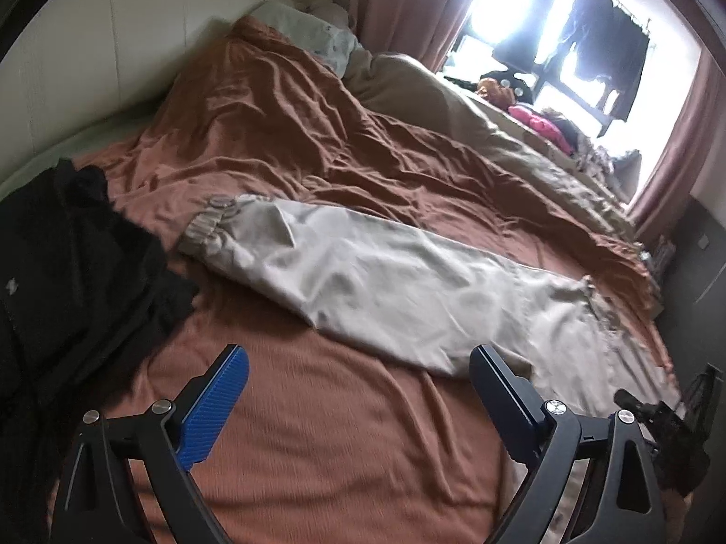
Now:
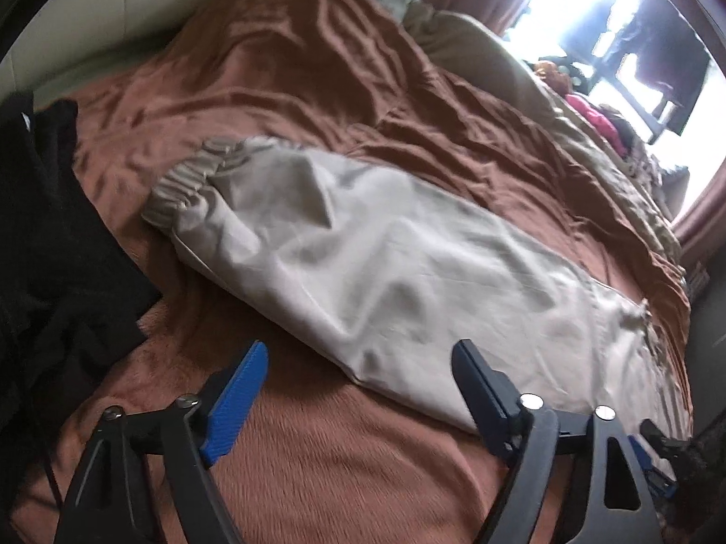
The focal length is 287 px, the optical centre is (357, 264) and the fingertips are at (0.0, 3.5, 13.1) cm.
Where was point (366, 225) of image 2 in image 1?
[316, 244]
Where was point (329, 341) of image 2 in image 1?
[296, 303]
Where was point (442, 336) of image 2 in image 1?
[368, 305]
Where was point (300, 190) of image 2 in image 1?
[273, 227]
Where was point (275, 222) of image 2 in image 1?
[261, 246]
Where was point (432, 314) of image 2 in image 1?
[360, 292]
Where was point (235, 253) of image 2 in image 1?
[242, 262]
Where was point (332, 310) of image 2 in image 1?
[296, 288]
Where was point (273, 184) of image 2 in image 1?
[257, 225]
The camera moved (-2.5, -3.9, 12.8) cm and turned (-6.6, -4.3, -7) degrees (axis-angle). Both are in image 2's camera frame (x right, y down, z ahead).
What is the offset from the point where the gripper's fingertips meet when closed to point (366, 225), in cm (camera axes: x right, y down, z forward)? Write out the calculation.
In image 1: (316, 244)
Lens distortion: small
With the camera's turn undone = (316, 244) rotated by (6.6, 4.3, 7) degrees = (342, 207)
Disparity in x = 342 - 366 = -24 px
Pixels from centre = 342 - 357 = -15 px
Depth = (focal length * move right - pixels from centre * move ahead) / disparity = (287 * (-2.5) - (-15) * 12.8) / (-24) = (-717.5 - (-192)) / (-24) = -525.5 / (-24) = 21.9 cm
Right of the camera = (x - centre x) * depth / focal length = (366 - 357) * 21.9 / 287 = 0.7 cm
Down from the camera = (y - centre y) * depth / focal length = (225 - 264) * 21.9 / 287 = -3.0 cm
Offset = (right, down, depth) - fingertips = (0.7, -3.0, 21.9) - (0.0, 3.5, 13.1) = (0.7, -6.5, 8.8) cm
Between the fingers? no
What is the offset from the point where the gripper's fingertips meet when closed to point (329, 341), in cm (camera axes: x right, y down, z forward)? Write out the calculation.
In image 1: (296, 303)
Lens distortion: small
With the camera's turn undone = (296, 303) rotated by (6.6, 4.3, 7) degrees = (316, 263)
Disparity in y = 263 - 341 = -78 px
Pixels from centre = 263 - 264 = -1 px
Depth = (focal length * move down - pixels from centre * move ahead) / disparity = (287 * (-3.9) - (-1) * 12.8) / (-78) = (-1119.3 - (-12.8)) / (-78) = -1106.5 / (-78) = 14.2 cm
Right of the camera = (x - centre x) * depth / focal length = (329 - 357) * 14.2 / 287 = -1.4 cm
Down from the camera = (y - centre y) * depth / focal length = (341 - 264) * 14.2 / 287 = 3.8 cm
Offset = (right, down, depth) - fingertips = (-1.4, 3.8, 14.2) - (0.0, 3.5, 13.1) = (-1.4, 0.3, 1.1) cm
Between the fingers? maybe
